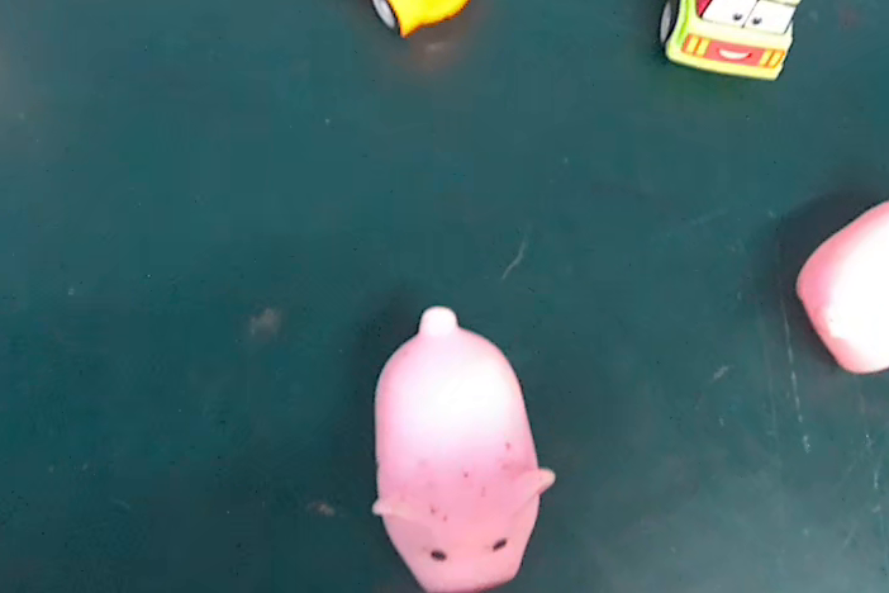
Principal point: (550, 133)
### Identify the small pink plastic pig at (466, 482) and give its position relative to the camera as x, y, z in inches, using the axes x right, y up, z backward.
(-0.5, -1.8, -6.1)

